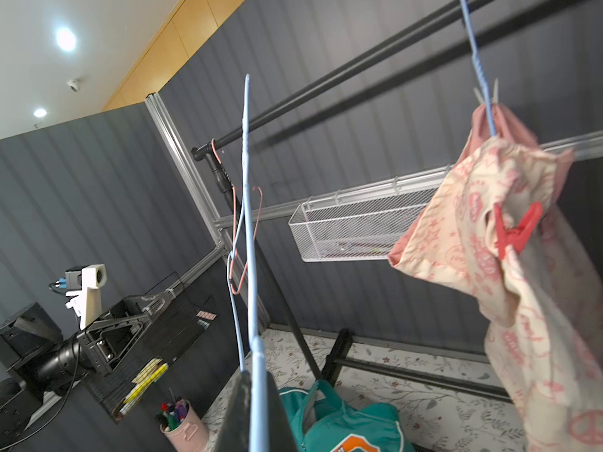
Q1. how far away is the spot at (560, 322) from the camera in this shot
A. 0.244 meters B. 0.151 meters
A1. A. 0.244 meters

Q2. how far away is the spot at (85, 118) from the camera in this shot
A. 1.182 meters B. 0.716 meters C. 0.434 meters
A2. B. 0.716 meters

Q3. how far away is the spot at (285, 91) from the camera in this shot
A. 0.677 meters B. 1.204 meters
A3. A. 0.677 meters

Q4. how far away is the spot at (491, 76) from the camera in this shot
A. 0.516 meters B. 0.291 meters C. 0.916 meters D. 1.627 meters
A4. A. 0.516 meters

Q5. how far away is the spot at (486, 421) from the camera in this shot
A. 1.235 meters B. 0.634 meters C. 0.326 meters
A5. B. 0.634 meters

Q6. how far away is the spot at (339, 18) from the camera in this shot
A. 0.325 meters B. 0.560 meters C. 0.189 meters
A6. B. 0.560 meters

